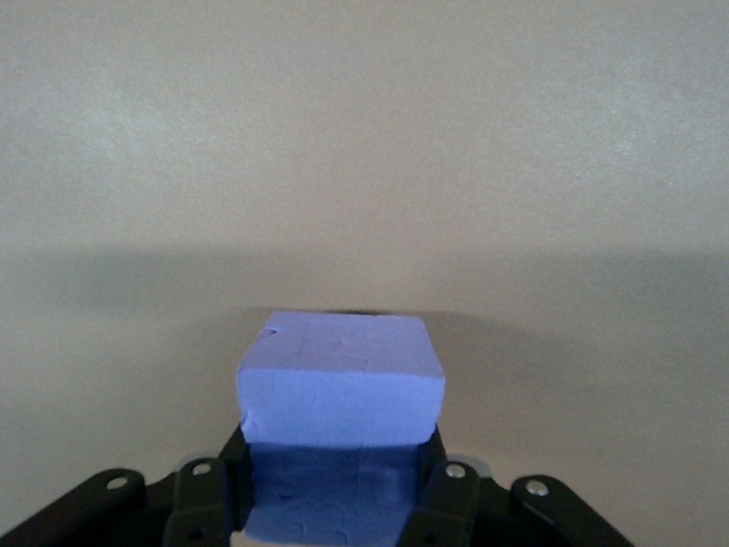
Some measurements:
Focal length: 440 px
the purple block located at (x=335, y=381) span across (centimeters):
5.8
